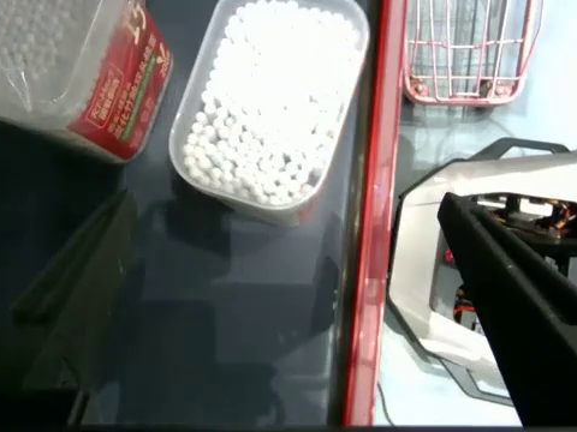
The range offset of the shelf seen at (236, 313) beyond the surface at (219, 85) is three inches.
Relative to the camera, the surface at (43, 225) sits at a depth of nine inches.
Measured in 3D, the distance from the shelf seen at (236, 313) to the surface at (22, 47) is six inches.
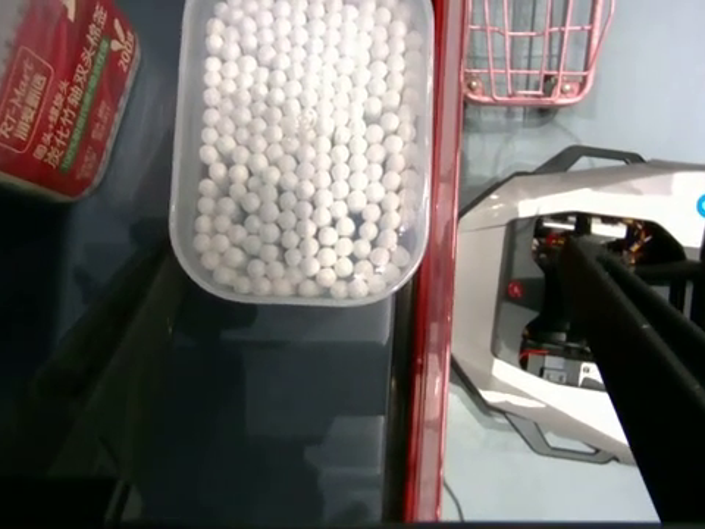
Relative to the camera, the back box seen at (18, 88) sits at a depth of five inches.
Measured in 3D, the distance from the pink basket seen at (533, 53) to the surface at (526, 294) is twenty-one inches.
